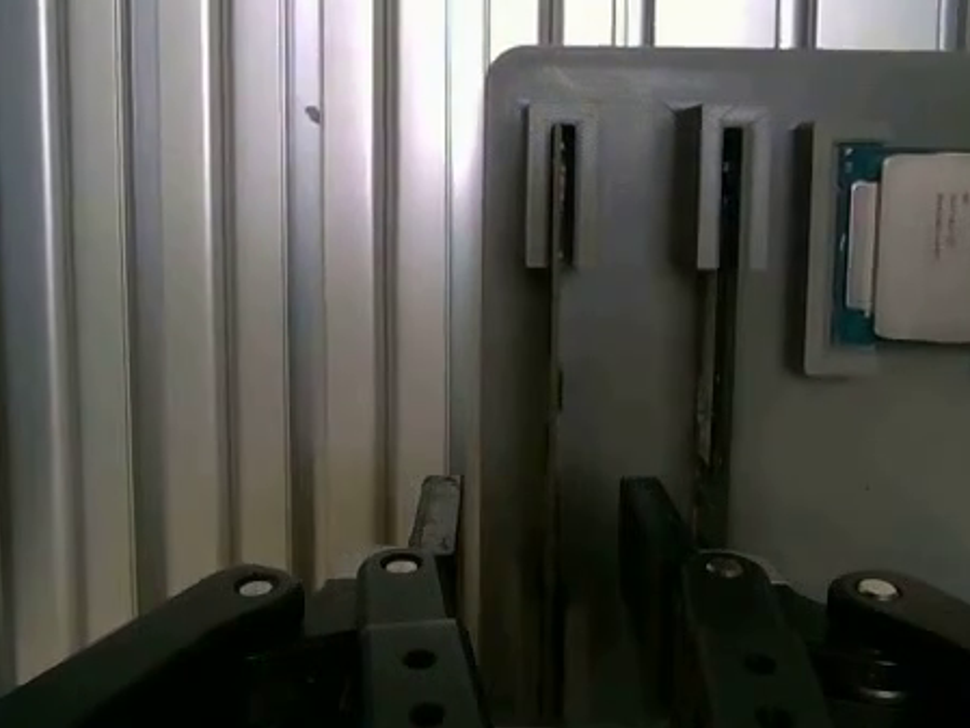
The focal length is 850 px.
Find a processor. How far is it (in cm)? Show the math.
Position in the image: (953, 245)
Opposite edges: (951, 342), (955, 152)
Size in the image = sqrt((955 - 951)^2 + (342 - 152)^2) = 190 px
Actual size ≈ 4.3 cm
Depth = focal length * actual size / size in the image = 850 * 4.3 / 190 = 19.2 cm
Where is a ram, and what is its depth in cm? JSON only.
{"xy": [558, 366], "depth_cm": 20.4}
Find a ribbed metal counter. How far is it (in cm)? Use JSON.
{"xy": [221, 258], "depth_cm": 21.5}
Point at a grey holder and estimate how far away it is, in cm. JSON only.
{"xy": [651, 104], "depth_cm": 20.1}
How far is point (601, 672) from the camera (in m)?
0.210
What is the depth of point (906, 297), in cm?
19.0
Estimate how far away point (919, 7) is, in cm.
20.6
